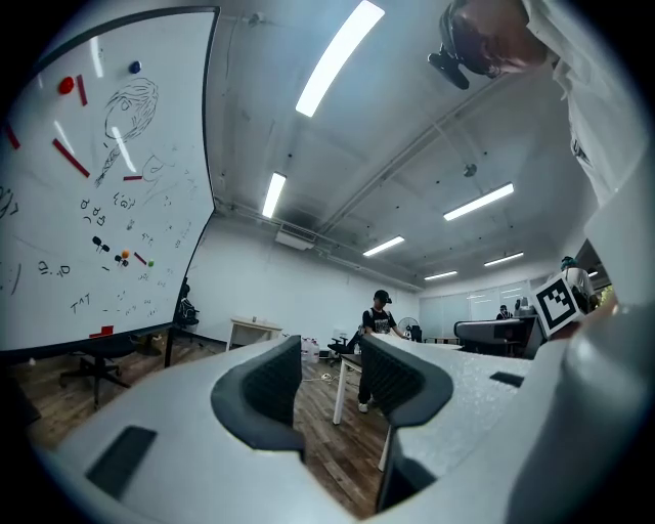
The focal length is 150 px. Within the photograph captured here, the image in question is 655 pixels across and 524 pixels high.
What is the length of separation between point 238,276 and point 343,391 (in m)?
3.519

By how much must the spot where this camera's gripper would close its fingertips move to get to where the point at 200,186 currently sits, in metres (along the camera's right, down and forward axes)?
(-0.744, -0.473, 0.565)

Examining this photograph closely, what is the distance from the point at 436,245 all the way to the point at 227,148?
19.823 feet

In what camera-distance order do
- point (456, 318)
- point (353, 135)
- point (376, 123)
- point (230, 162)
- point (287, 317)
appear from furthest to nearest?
point (456, 318) > point (287, 317) > point (230, 162) > point (353, 135) > point (376, 123)

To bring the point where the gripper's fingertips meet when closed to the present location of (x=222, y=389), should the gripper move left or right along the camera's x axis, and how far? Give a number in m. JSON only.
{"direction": "left", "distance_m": 0.046}

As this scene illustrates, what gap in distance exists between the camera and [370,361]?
0.082 metres

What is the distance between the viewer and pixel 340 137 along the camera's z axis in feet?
6.417

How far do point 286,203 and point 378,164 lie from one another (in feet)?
7.334

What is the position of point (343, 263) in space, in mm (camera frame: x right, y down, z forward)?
(433, 94, 4986)

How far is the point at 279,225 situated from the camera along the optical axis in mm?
3865

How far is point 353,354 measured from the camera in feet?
4.938

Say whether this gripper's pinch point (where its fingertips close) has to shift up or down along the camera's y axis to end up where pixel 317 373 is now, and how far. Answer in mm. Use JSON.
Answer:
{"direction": "down", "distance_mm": 2232}

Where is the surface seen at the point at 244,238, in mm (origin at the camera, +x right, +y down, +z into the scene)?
(-2374, -601, 3937)

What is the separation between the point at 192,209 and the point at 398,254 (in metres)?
5.822

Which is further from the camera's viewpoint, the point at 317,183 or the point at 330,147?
the point at 317,183

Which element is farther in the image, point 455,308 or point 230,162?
point 455,308

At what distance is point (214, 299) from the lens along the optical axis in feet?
10.493

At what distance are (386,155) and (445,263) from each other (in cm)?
571.1

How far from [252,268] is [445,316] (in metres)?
7.046

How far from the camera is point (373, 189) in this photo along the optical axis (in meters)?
2.803

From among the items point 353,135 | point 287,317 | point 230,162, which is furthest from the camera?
point 287,317

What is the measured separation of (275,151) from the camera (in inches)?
88.05

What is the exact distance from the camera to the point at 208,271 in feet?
10.799

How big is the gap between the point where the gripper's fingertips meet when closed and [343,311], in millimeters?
4872

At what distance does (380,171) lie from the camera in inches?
93.52

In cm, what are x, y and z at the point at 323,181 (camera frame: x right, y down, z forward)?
(-11.9, -154.6, 282.6)

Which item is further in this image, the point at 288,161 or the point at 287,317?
the point at 287,317
